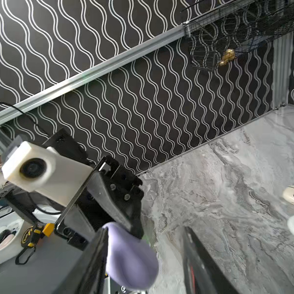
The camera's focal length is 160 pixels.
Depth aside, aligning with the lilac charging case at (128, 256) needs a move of 0.3 inches to the left and 0.8 inches down.
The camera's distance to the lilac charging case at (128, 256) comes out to 4.1 inches.
